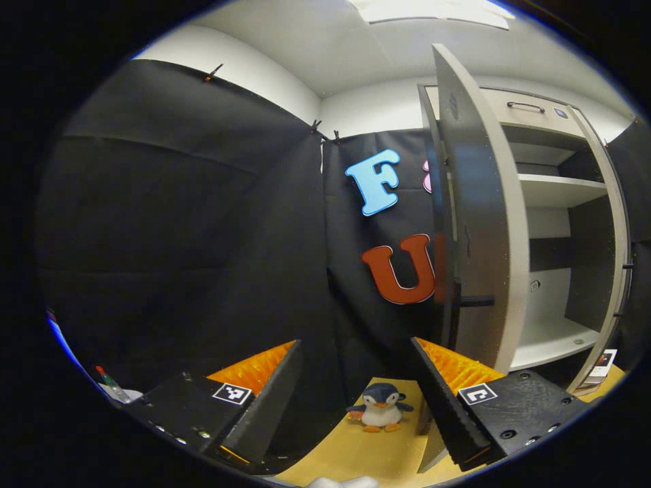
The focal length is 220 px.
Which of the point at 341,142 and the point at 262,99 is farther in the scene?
the point at 341,142

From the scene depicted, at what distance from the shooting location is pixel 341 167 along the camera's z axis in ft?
3.347

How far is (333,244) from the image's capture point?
1.013 m

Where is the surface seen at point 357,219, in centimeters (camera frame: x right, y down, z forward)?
(14.5, -12.9, 99.1)

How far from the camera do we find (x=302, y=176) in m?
0.861

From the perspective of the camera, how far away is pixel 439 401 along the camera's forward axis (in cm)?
6.6

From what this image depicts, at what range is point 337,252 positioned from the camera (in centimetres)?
101.2

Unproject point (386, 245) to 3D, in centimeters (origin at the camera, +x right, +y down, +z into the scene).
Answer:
(26.8, 0.5, 93.8)

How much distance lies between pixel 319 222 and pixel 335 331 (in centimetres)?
61.2

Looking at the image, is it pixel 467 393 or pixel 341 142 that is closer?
pixel 467 393

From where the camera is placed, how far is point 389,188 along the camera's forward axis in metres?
0.928

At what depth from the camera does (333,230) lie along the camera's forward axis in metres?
1.007

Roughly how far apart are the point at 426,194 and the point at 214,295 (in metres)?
0.913

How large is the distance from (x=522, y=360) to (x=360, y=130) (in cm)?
152.1

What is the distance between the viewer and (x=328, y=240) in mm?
1017

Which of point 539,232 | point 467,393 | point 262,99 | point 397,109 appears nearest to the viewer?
point 467,393

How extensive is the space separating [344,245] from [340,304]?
0.324m

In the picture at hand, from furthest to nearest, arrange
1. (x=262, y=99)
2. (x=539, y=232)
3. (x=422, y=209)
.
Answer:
(x=422, y=209) > (x=262, y=99) > (x=539, y=232)

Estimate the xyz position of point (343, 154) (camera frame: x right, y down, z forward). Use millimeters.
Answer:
(74, -507, 1017)

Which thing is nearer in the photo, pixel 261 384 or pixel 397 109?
pixel 261 384

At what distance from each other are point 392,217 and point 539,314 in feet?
2.455

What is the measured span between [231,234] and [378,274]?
2.146 feet

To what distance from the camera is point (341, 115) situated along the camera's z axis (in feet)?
4.319
